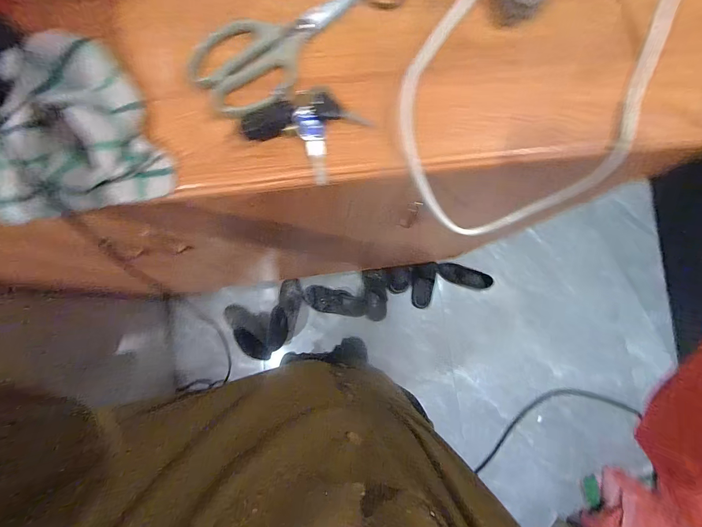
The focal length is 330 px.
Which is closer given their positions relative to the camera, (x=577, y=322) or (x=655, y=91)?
(x=655, y=91)

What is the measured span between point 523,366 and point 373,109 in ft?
5.097

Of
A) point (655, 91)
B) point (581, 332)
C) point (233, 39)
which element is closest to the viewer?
point (233, 39)

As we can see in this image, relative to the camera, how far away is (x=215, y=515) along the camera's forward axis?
0.468 meters

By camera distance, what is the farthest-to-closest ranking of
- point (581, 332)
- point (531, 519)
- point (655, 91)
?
point (581, 332), point (531, 519), point (655, 91)

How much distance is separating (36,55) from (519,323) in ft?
5.599

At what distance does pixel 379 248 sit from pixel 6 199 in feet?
4.076

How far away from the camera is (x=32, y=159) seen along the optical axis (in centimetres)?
30.7

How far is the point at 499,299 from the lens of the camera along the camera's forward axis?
1.542 meters

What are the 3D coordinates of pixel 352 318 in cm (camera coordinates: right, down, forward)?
(0.7, 24.3, 147.8)

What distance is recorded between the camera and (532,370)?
153.1 centimetres

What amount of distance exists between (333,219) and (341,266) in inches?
8.29

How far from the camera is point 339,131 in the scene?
333 millimetres

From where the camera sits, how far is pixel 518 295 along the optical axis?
1548mm

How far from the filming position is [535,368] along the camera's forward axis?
1.532 m

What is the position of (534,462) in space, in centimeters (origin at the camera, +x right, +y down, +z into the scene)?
(79.9, 86.6, 144.1)

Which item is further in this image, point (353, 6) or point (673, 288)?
point (673, 288)

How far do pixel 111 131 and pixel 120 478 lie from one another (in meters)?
0.404

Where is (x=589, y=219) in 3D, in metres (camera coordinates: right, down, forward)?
(1.120, -0.206, 1.552)

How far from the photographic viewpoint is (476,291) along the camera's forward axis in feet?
5.049

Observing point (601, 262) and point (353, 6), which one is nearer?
point (353, 6)

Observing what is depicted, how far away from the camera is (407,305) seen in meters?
1.504

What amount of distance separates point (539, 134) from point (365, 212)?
43.06 inches
